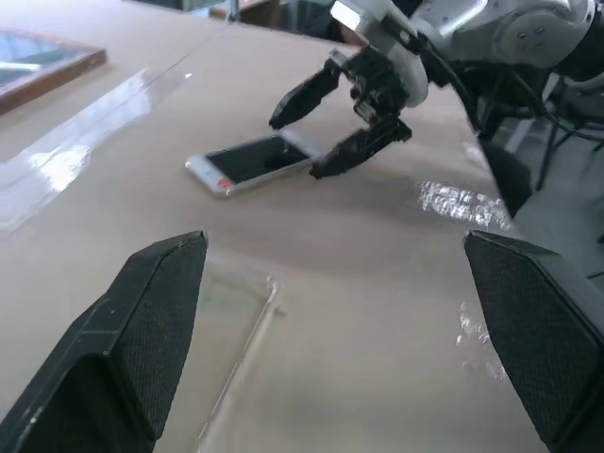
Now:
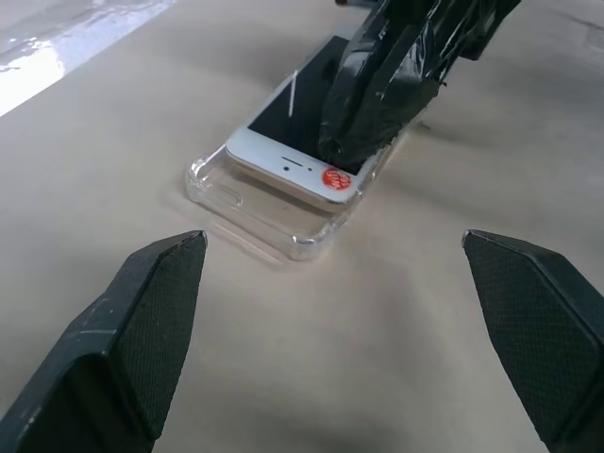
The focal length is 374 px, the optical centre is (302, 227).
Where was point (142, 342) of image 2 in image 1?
on the gripper
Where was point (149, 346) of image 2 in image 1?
on the gripper
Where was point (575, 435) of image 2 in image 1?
on the gripper
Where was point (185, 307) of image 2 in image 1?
on the gripper
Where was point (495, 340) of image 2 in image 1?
on the gripper
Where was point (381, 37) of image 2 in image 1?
moved
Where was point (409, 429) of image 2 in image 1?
out of view
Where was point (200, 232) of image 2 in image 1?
on the gripper
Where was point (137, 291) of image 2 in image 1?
on the gripper
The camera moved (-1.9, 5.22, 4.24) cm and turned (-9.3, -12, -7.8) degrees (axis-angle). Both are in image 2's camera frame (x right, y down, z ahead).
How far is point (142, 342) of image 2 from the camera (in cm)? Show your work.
Match in image 1: it moves with the camera, so can't triangulate
Estimated depth: about 6.3 cm
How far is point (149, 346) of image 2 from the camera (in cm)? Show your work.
Match in image 1: it moves with the camera, so can't triangulate
Estimated depth: about 6.6 cm
